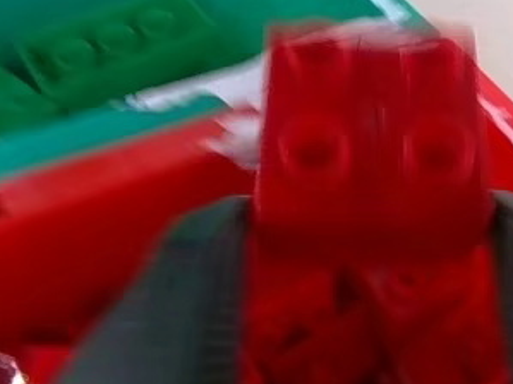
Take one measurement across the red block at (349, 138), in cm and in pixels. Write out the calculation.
Actual span ≈ 3.1 cm
Opposite edges: (261, 141), (482, 135)
Span in pixels = √((482 - 261)² + (141 - 135)²) = 221 px
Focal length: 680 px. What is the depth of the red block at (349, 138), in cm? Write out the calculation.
Distance = focal length × actual span / span in pixels = 680 × 3.1 / 221 = 9.5 cm
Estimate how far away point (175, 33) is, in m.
0.244
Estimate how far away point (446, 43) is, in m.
0.101
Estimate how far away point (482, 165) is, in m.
0.095
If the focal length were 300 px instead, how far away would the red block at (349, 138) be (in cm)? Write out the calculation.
Distance = focal length × actual span / span in pixels = 300 × 3.1 / 221 = 4.2 cm
